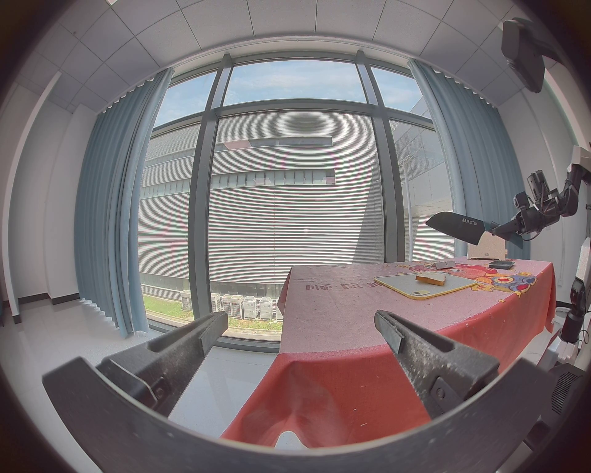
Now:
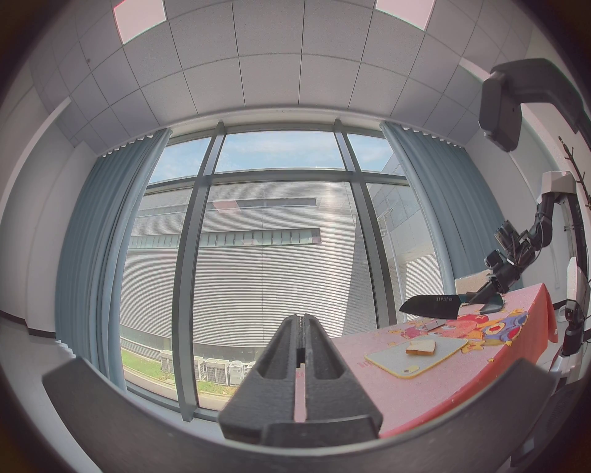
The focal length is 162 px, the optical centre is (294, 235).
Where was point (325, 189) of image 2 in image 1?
[342, 127]
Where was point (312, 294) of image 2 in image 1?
[324, 234]
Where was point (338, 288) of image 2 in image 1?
[349, 232]
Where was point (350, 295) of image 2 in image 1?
[360, 239]
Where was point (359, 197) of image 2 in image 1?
[380, 136]
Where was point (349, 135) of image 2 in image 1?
[373, 69]
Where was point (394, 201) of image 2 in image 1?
[416, 147]
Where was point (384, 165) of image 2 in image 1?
[410, 108]
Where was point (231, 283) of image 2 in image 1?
[244, 222]
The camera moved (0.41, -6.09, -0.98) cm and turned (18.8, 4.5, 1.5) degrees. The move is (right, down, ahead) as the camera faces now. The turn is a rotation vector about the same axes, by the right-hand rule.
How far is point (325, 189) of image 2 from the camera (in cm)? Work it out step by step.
Same point in image 1: (342, 127)
Lens distortion: too large to triangulate
Estimated depth ≈ 143.1 cm
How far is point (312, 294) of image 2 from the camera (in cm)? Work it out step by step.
Same point in image 1: (324, 234)
Lens distortion: small
Without the rotation = (324, 234) rotated by (-18.8, -4.5, -1.5) degrees = (313, 288)
Shift in y = 288 - 294 = -6 px, too small to triangulate
Estimated depth ≈ 112.1 cm
